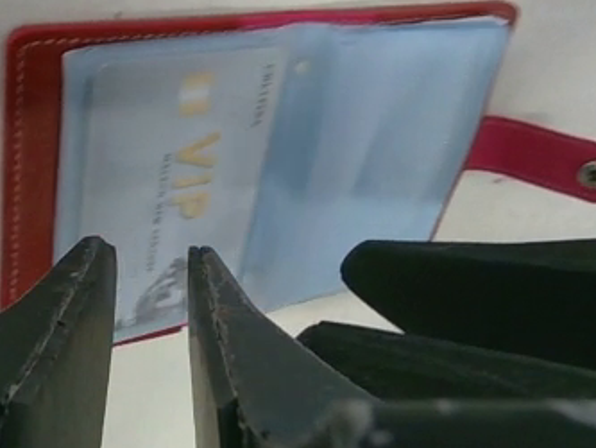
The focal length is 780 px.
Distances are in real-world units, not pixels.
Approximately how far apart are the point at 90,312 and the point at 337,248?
0.156 m

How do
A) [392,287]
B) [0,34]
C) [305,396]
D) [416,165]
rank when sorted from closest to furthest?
[305,396]
[0,34]
[392,287]
[416,165]

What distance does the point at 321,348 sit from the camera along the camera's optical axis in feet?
0.578

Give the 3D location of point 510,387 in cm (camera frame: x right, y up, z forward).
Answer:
(4.0, -3.1, 16.0)

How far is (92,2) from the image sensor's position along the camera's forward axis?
16.7 centimetres

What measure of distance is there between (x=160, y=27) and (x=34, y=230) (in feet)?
0.203

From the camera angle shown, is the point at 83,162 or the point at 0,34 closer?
the point at 0,34

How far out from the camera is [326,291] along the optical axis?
0.281 meters

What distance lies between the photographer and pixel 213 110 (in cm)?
20.0

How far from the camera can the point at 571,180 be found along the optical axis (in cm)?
28.0

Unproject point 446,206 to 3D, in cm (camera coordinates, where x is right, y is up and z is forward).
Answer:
(5.1, 0.6, 28.4)

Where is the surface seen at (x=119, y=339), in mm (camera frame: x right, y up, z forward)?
(-55, -35, 233)

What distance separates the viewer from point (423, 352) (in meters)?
0.170

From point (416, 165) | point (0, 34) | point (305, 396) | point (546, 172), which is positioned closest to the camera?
point (305, 396)

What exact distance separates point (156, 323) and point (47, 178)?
0.068m

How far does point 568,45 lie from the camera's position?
0.913ft

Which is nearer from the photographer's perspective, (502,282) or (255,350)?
(255,350)

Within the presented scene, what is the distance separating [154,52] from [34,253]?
0.063m

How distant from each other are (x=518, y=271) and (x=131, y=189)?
0.325 feet

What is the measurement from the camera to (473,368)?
165 mm

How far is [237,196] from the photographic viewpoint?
0.224 m

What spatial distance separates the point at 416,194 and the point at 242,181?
0.226 feet
